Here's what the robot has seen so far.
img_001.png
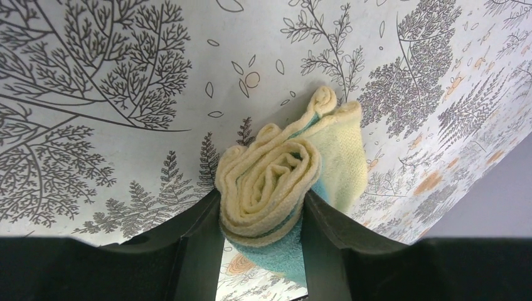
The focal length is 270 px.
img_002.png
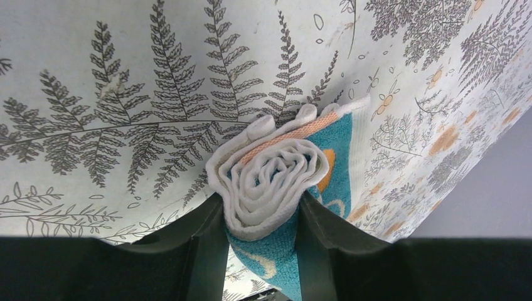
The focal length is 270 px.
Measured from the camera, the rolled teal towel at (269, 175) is 12.6 cm away.
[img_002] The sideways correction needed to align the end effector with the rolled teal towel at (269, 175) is 0.4 cm right.
